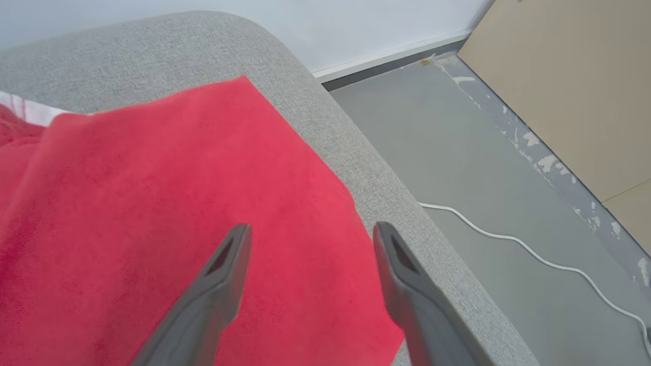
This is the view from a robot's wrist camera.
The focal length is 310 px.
Quick one: depth of the point at [80, 24] (meters)? Tell me briefly.
0.352 metres, roughly.

Next, the distance between the point at [80, 24] and the point at [641, 318]. Measure in meters. Tell me briefly.
Approximately 1.268 metres.

How big is the depth gap between the point at [641, 318] and the point at [285, 58] (meters)? Tell me briefly.
Roughly 0.437 metres.

The point at [333, 12] and the point at [268, 68]: which of them is farther from the lens? Answer in a sentence.
The point at [333, 12] is further.

